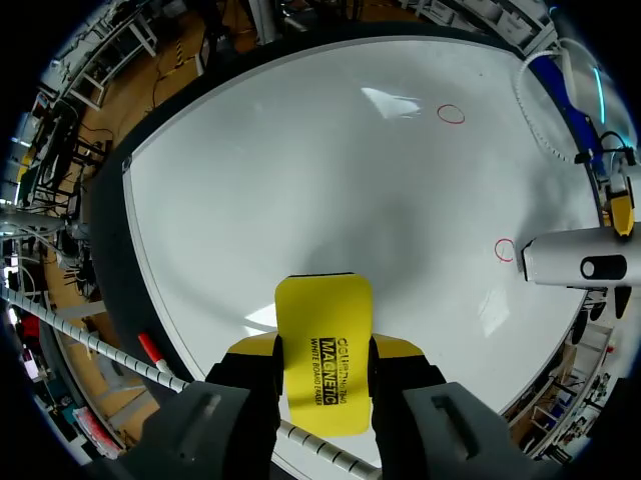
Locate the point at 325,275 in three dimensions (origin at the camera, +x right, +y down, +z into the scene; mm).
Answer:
(0, 15, 100)

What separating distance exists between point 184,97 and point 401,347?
0.326 metres

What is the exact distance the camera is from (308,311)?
3.66 inches

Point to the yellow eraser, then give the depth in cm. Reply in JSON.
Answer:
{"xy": [323, 350], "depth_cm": 9.1}

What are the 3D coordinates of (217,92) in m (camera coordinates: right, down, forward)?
(-0.124, -0.175, 0.171)

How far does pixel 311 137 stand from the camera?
0.169 metres

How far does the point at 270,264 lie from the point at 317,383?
0.101m

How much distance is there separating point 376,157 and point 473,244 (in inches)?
4.85

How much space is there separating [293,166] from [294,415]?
17.9 cm

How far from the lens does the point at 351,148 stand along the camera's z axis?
0.554 feet

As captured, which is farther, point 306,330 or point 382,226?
point 382,226

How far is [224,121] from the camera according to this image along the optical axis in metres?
0.169

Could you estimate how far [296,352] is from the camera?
0.297 feet

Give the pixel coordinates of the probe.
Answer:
(576, 262)

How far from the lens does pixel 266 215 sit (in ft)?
0.545

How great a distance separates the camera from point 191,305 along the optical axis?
16.2 centimetres

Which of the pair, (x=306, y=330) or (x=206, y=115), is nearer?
(x=306, y=330)

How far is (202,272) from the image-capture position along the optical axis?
6.44 inches
